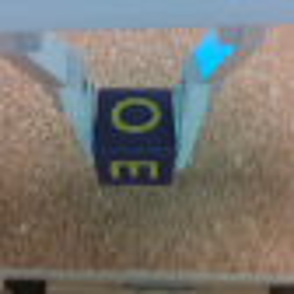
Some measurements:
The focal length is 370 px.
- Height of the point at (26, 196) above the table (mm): 0
